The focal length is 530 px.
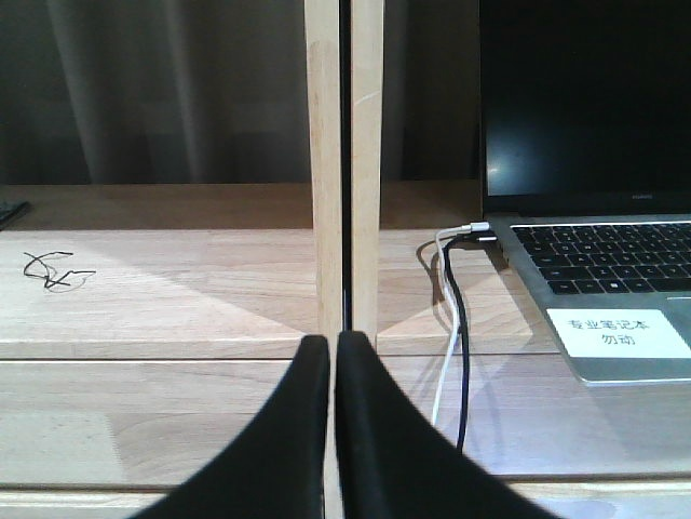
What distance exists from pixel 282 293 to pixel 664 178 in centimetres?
39.0

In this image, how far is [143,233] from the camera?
53.6cm

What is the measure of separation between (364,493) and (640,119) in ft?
1.84

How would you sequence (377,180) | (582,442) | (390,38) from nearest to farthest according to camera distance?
(377,180)
(582,442)
(390,38)

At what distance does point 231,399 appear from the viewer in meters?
0.41

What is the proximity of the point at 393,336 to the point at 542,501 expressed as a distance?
8.62 inches

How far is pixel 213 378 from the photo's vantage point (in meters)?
0.40

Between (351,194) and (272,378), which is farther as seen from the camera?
(272,378)

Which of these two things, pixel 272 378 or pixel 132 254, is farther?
pixel 132 254

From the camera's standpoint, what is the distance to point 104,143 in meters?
0.72

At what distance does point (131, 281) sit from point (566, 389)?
14.12 inches

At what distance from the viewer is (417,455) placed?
0.07 meters

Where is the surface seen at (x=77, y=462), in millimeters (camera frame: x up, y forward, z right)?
(-186, 447, -212)

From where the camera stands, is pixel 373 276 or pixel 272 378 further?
pixel 272 378

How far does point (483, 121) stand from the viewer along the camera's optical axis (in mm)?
522

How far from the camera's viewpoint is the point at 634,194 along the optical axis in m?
0.53

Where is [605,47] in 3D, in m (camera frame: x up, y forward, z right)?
(0.181, 0.509, 0.258)

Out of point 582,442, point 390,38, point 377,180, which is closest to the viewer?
point 377,180

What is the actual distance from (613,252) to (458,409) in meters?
0.19

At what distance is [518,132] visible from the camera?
1.713 ft

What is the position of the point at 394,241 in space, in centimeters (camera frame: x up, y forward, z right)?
(-0.4, 51.4, 5.9)

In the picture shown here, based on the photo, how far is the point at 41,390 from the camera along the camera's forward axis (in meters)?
0.41

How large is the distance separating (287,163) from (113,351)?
1.343 feet
